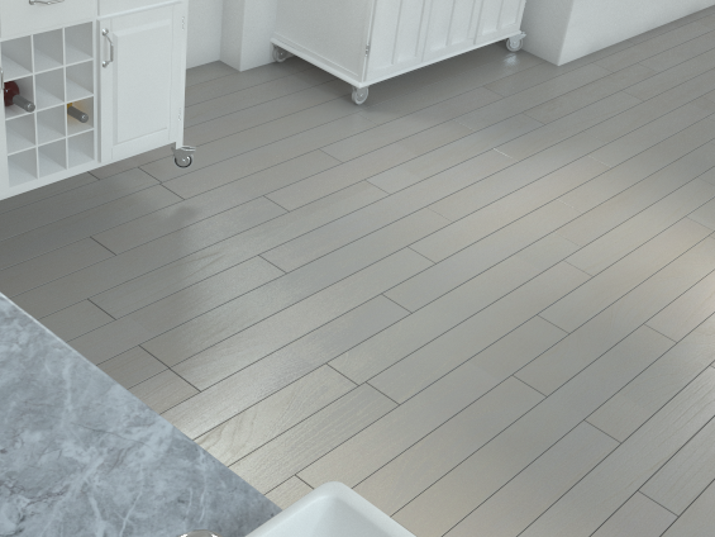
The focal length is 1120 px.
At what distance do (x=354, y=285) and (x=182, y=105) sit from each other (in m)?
0.80

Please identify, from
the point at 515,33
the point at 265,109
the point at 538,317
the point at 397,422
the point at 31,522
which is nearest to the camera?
the point at 31,522

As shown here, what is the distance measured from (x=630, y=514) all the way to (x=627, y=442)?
0.94 feet

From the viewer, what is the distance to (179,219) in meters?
3.79

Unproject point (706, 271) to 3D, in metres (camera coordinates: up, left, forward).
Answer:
(-0.01, -1.26, 3.95)

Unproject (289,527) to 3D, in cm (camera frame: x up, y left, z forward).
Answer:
(-32, 8, 138)

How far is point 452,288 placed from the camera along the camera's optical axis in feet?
12.0

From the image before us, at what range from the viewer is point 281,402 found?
10.2ft

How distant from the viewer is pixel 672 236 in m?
4.13

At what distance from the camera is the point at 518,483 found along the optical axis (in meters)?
2.94

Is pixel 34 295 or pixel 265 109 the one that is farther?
pixel 265 109

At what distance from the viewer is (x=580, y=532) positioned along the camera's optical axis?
2.81 metres

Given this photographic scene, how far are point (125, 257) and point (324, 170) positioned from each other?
93 centimetres

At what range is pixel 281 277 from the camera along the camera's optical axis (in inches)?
141

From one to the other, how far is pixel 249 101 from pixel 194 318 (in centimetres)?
147

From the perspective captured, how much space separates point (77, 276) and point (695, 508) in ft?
6.31

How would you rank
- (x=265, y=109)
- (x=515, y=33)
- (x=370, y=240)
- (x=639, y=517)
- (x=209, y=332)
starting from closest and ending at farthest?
(x=639, y=517), (x=209, y=332), (x=370, y=240), (x=265, y=109), (x=515, y=33)

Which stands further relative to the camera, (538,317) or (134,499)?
(538,317)

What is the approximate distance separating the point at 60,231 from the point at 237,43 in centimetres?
144

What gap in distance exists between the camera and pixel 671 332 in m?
3.61

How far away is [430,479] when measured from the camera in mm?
2909

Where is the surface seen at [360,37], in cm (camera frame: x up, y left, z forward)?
(92, -1, 452)
